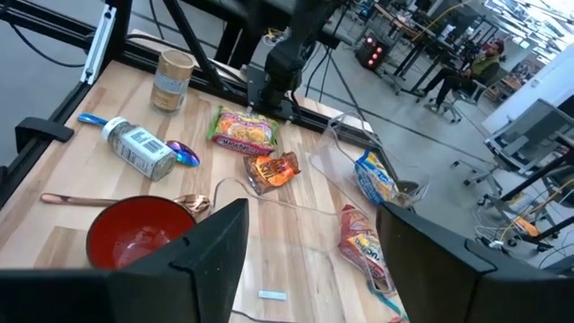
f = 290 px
If the jar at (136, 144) and the packet at (272, 171) were packed into a tray keeping their left-to-right order from the photo, which end would the packet at (272, 171) go in, right or left?
right
Relative to the white cap at (118, 119), is steering to the right a move away from or toward it?
away from
Which side of the frame, right or left, holds the white cap at (118, 119)?
left
If the photo were rotated 180 degrees, would the jar be to the left or right of the packet at (272, 171)?
right
